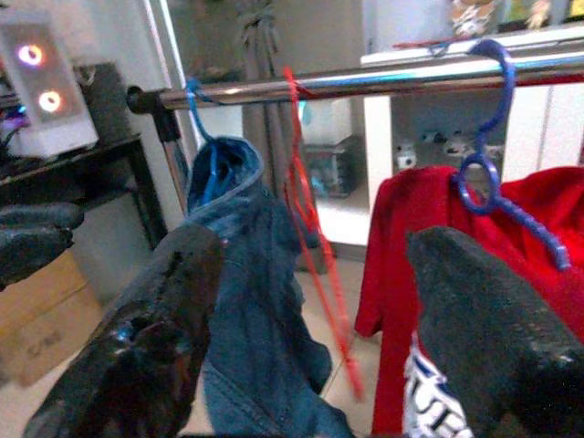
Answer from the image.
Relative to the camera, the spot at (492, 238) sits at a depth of 30.6 centimeters.
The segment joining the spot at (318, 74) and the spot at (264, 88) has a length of 5.7 centimeters.
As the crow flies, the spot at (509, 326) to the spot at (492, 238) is 27.5 centimeters.
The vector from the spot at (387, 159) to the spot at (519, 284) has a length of 89.7 centimeters.
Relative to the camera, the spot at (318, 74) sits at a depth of 31.6 centimeters.
